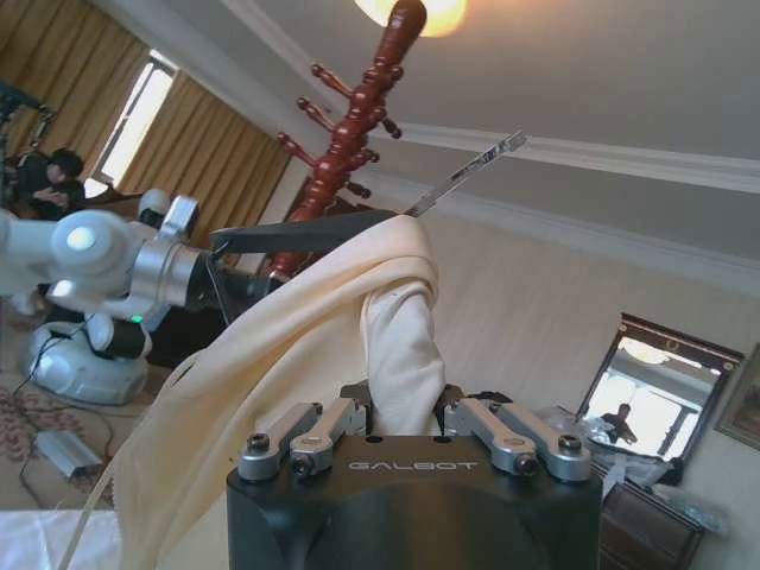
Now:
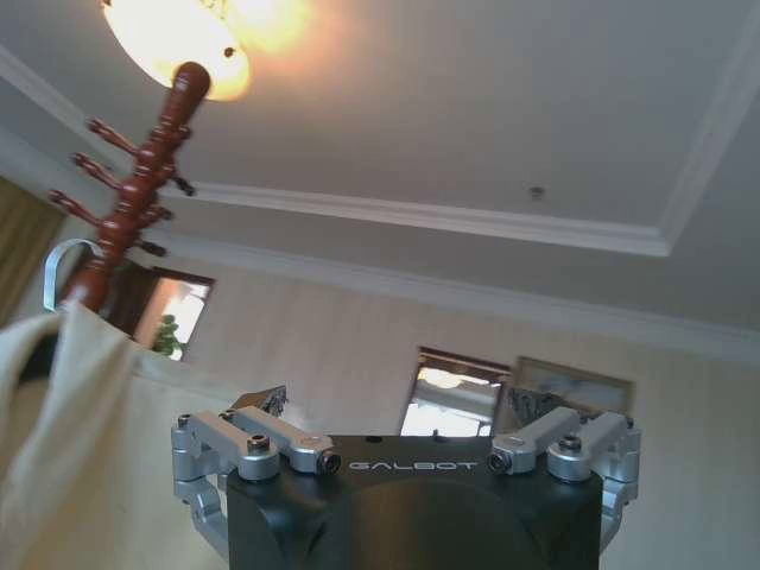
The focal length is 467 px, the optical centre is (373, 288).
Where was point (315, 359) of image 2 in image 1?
[502, 310]
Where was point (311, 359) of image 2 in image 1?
[498, 309]
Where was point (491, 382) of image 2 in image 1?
[708, 367]
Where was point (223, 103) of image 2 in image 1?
[436, 40]
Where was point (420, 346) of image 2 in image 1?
[622, 312]
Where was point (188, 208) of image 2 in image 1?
[394, 150]
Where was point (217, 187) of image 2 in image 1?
[423, 128]
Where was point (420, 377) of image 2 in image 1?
[620, 346]
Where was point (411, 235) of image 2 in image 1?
[631, 186]
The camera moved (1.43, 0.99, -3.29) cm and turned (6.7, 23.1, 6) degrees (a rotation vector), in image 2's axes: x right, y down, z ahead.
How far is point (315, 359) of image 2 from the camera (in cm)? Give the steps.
In image 1: (502, 310)
Lens distortion: small
Corrected for the turn = (502, 310) rotated by (-6.7, -23.1, -6) degrees = (315, 361)
Disparity in y = 361 - 359 = 2 px, too small to triangulate
Estimated depth ≈ 419.3 cm
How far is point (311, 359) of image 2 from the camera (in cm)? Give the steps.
In image 1: (498, 309)
Lens distortion: small
Corrected for the turn = (498, 309) rotated by (-6.7, -23.1, -6) degrees = (311, 360)
Disparity in y = 360 - 359 = 1 px, too small to triangulate
Estimated depth ≈ 420.6 cm
